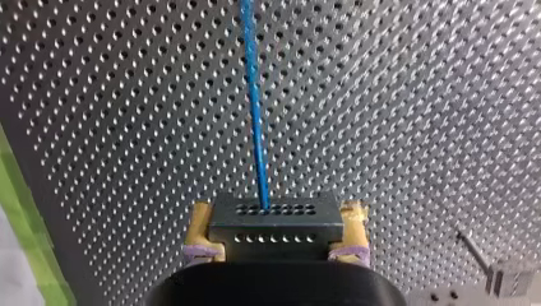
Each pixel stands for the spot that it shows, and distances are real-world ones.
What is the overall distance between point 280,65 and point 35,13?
24.4 cm

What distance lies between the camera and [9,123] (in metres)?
0.425

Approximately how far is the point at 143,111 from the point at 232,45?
0.125m

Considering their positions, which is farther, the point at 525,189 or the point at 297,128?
the point at 525,189

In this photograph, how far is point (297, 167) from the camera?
467 millimetres

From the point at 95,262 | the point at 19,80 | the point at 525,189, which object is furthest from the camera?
the point at 95,262

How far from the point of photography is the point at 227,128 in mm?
437

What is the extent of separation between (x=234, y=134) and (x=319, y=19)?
0.505 ft

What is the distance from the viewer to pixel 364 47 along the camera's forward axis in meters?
0.398

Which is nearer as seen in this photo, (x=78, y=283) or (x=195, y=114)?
(x=195, y=114)

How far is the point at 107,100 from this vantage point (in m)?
0.416

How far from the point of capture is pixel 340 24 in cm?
38.7

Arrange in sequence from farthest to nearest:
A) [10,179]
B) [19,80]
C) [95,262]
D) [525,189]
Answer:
1. [95,262]
2. [525,189]
3. [10,179]
4. [19,80]

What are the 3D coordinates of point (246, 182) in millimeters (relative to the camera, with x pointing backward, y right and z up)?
(-472, -31, -24)

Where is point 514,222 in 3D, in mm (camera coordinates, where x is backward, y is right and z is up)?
(-515, 325, -79)

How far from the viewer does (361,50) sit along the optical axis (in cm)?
39.9

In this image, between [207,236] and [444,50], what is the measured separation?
37.5 cm

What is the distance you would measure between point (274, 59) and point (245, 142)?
0.331 feet

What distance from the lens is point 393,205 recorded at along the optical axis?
1.627 feet

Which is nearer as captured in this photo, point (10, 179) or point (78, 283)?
point (10, 179)

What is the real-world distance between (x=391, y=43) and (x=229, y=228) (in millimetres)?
345

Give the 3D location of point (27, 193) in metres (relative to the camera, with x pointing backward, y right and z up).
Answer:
(-0.471, -0.298, -0.036)

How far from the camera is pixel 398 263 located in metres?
0.545
